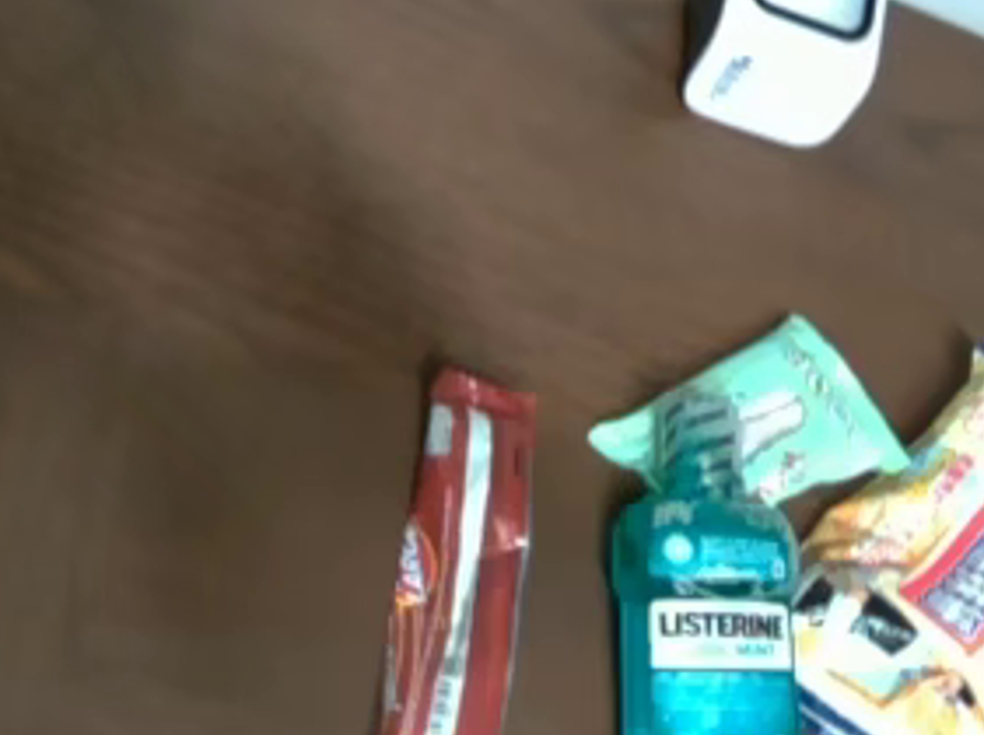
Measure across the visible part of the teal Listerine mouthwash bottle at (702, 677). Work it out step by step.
Physical size ≈ 6.4 cm
Edge pixels: (621, 677), (793, 677)
Apparent size = 793 - 621 = 172 px
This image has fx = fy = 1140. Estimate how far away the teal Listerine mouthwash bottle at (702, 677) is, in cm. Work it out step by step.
Distance from the camera = focal length · physical size / apparent size = 1140 · 6.4 / 172 = 42.4 cm
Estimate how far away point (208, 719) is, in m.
0.389
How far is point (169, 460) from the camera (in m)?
0.423
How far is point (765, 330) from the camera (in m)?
0.546
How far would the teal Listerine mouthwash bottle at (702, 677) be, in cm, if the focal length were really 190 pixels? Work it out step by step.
Distance from the camera = focal length · physical size / apparent size = 190 · 6.4 / 172 = 7.1 cm
